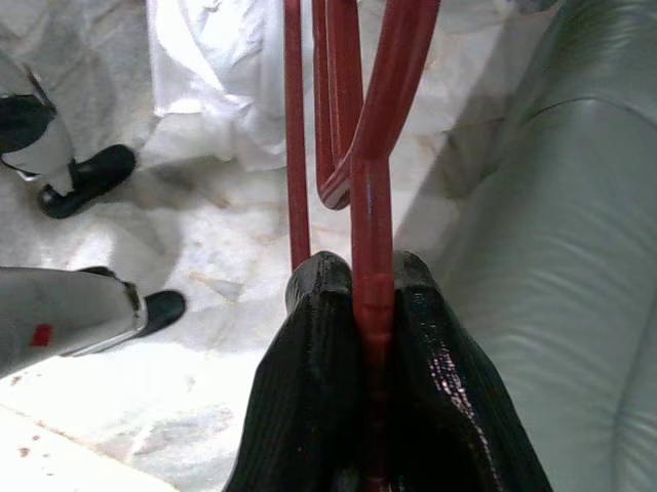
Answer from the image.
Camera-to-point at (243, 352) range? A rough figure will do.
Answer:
76 centimetres
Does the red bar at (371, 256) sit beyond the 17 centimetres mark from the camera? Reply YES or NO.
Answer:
NO
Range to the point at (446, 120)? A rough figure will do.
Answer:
93 centimetres
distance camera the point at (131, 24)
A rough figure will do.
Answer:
82 centimetres
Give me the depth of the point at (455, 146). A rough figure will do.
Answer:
92 centimetres
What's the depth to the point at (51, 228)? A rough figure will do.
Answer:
74 centimetres
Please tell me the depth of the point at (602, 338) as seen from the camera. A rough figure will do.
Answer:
47 centimetres
